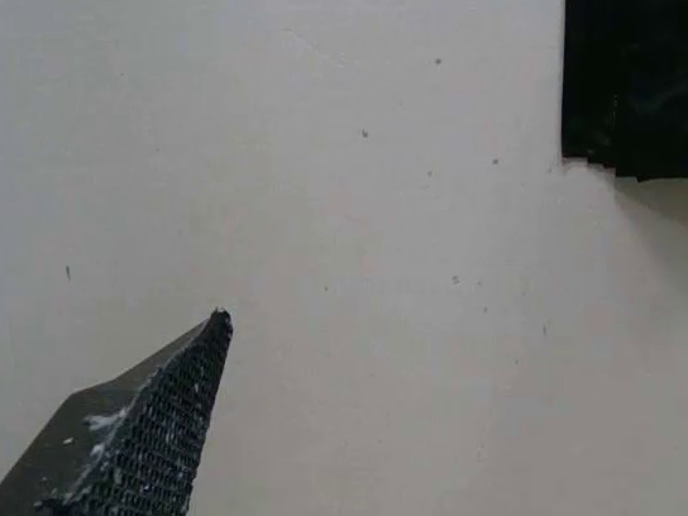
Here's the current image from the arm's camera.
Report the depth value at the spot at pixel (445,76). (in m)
It's 0.493 m away.
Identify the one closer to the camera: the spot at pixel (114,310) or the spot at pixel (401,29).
The spot at pixel (401,29), I think.
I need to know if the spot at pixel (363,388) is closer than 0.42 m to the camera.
No.
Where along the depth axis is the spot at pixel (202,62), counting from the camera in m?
Depth: 0.522 m.
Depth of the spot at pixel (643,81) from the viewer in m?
0.448 m.
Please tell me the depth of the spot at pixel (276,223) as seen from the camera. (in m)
I'd estimate 0.537 m.
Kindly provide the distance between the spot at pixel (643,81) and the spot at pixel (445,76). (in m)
Just about 0.153 m.
